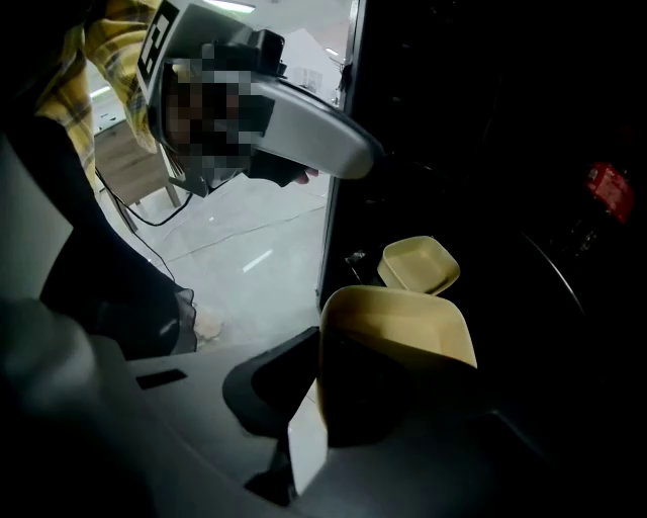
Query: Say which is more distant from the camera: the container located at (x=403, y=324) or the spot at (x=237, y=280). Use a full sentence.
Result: Seen from the camera, of the container located at (x=403, y=324) and the spot at (x=237, y=280) the further one is the spot at (x=237, y=280).
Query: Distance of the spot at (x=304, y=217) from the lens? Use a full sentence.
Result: In camera coordinates, the spot at (x=304, y=217) has a depth of 70.7 cm.
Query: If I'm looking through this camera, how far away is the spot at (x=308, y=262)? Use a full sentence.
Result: By my estimate, the spot at (x=308, y=262) is 54.1 cm from the camera.
